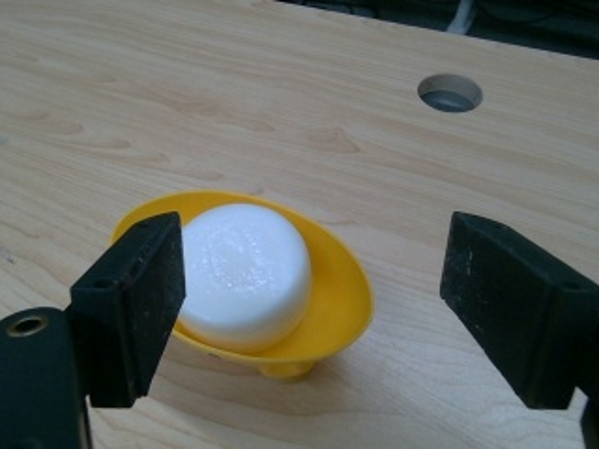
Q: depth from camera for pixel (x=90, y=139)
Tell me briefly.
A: Approximately 31 centimeters.
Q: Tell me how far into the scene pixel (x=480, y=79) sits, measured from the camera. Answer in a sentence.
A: The depth is 34 centimeters.
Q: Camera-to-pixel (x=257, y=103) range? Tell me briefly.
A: About 33 centimeters.
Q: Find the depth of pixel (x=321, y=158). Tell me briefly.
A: 29 centimeters.
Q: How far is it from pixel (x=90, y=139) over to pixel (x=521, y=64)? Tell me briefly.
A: Best guess: 36 centimeters.
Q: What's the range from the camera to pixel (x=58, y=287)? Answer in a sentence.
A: Pixel (x=58, y=287) sits about 24 centimeters away.
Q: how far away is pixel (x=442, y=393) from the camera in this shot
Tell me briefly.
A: Close to 20 centimeters.
